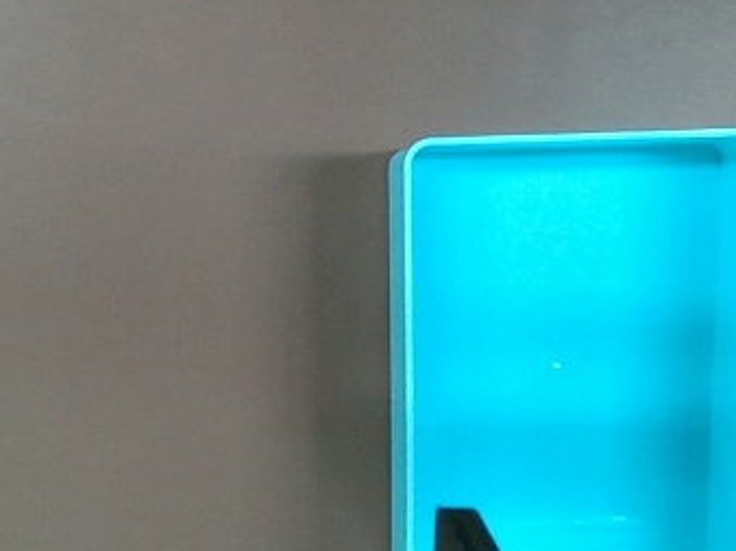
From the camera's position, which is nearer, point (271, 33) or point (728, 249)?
point (271, 33)

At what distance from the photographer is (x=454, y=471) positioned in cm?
58.9

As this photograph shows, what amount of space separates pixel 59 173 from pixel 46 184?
0.037 ft

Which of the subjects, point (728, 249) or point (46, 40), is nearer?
point (46, 40)

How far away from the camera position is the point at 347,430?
577mm

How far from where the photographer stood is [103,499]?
1.838 feet

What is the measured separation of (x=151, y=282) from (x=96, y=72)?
14.0 cm

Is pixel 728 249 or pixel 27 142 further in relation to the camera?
pixel 728 249

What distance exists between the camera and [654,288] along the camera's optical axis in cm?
58.9

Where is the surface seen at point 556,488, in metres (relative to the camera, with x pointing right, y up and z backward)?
(0.124, -0.143, -0.601)

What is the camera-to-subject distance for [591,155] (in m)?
0.567

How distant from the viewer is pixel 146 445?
559 mm

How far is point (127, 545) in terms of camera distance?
0.568 metres

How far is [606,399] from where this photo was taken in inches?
23.49

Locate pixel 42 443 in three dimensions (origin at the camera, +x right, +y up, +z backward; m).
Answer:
(-0.218, -0.113, -0.548)

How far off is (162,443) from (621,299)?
32.0cm

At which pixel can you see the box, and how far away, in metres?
[615,388], 0.596 metres

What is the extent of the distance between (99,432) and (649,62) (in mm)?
437
